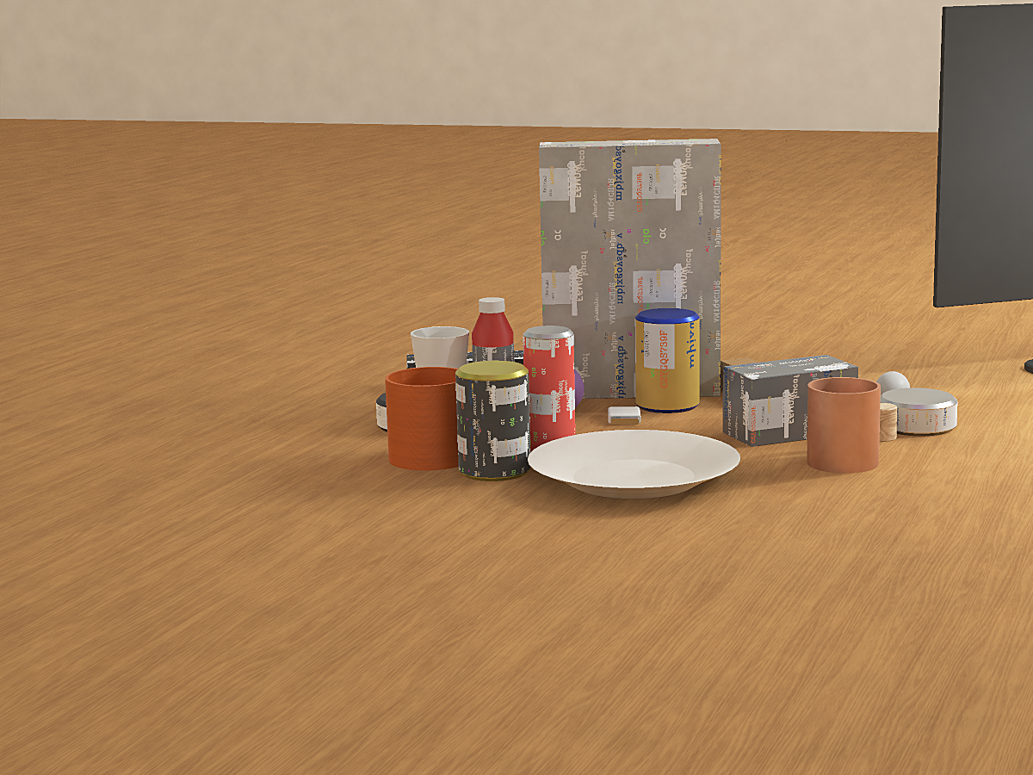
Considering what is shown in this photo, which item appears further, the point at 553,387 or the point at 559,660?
the point at 553,387

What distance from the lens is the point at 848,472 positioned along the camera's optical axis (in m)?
1.803

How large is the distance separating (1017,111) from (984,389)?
328mm

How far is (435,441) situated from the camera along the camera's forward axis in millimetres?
1843

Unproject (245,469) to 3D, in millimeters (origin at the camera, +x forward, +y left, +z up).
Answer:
(1870, 283, -86)

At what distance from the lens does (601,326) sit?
6.920 feet

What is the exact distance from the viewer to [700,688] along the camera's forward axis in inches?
50.63

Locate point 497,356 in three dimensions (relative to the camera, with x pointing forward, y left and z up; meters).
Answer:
(2.072, 0.021, 0.036)

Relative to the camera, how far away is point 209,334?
8.383ft

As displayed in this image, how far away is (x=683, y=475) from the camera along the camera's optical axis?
1.795 m

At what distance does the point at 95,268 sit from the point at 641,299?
4.494 feet

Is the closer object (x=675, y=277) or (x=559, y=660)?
(x=559, y=660)

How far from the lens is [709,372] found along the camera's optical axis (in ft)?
6.947

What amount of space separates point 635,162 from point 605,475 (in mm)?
438

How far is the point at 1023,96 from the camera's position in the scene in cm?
205.0

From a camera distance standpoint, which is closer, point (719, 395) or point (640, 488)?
point (640, 488)

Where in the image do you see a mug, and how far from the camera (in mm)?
(843, 424), 1792 mm

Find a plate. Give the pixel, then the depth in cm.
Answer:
(634, 461), 184.7 cm

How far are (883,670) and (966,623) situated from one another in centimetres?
12.1
